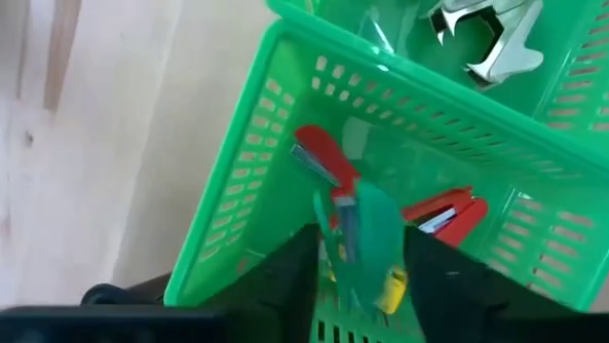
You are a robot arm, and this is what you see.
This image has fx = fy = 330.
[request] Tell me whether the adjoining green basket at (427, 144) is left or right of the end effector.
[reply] For alignment with the adjoining green basket at (427, 144), the direction of travel is right.
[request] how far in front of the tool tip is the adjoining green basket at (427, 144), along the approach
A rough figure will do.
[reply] In the gripper's forward direction, the gap from the tips to the adjoining green basket at (427, 144) measures 3in.
